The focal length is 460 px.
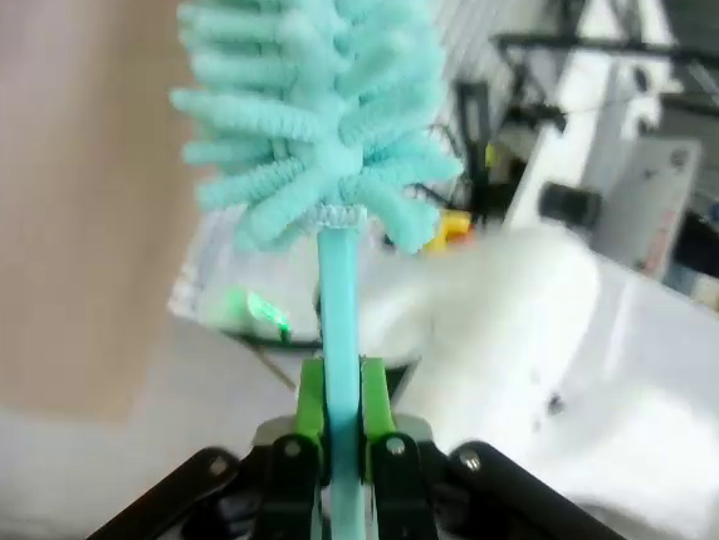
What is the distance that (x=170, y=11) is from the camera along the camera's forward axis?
293 millimetres

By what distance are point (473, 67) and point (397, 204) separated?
28.46 inches

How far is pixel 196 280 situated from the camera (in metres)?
0.543

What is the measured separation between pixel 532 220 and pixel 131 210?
68.0cm

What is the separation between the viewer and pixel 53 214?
292mm

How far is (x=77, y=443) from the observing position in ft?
4.072

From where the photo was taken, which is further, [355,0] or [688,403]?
[688,403]

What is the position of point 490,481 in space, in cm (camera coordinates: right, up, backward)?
(3.0, -4.8, -9.4)

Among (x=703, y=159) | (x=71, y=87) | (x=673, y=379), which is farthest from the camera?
(x=703, y=159)

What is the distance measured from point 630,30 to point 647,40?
0.357ft

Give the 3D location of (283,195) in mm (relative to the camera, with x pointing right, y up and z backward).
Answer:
(-18, 17, -105)

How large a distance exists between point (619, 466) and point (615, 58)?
0.930 m

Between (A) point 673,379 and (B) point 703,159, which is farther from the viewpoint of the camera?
(B) point 703,159

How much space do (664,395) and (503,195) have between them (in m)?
0.551

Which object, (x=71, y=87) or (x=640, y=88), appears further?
(x=640, y=88)

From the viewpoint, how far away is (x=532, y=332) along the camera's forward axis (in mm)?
300

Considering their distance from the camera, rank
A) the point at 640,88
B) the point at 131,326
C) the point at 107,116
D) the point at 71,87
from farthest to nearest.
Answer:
the point at 640,88
the point at 131,326
the point at 107,116
the point at 71,87

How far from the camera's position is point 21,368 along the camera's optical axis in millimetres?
307

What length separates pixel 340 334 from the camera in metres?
0.121

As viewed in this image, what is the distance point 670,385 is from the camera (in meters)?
0.569

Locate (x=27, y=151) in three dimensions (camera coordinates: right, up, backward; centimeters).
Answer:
(-24.1, 8.7, -26.2)

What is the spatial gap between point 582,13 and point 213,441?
1768mm

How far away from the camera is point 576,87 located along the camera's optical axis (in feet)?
2.528
